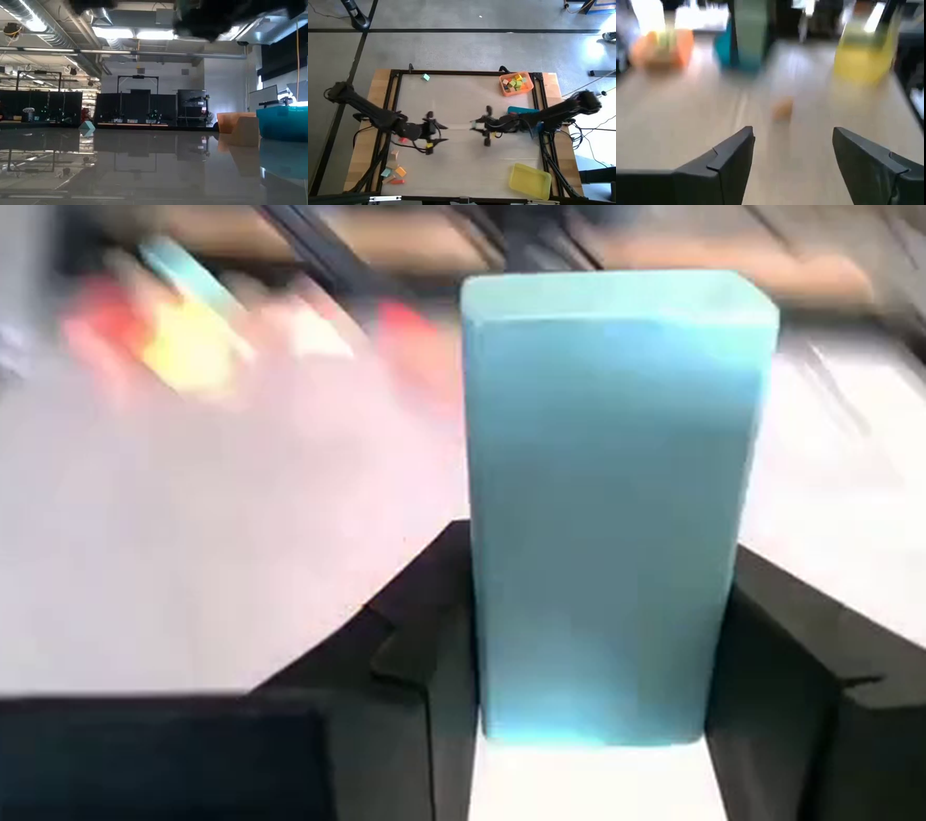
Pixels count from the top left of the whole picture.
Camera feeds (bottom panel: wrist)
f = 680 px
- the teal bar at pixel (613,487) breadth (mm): 30
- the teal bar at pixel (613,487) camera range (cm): 7
